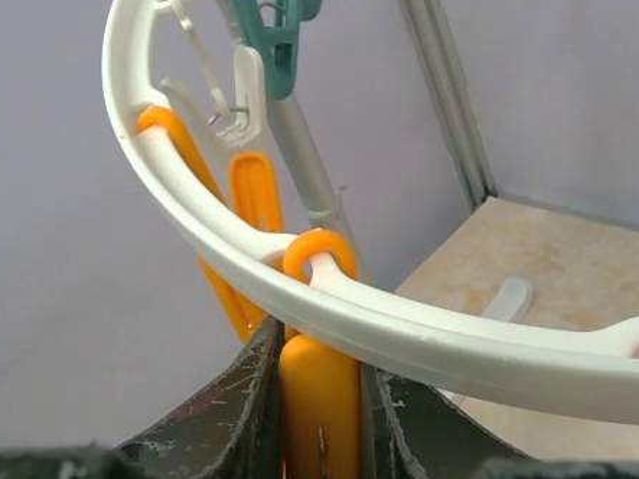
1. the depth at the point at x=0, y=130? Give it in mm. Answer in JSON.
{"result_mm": 492}
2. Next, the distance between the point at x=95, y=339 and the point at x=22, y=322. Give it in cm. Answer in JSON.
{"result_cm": 6.6}
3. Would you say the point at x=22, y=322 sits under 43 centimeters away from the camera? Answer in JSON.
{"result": false}
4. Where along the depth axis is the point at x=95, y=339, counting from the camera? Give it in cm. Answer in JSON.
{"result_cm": 57.8}
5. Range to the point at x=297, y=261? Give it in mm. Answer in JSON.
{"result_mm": 113}
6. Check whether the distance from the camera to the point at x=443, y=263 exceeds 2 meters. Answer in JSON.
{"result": false}
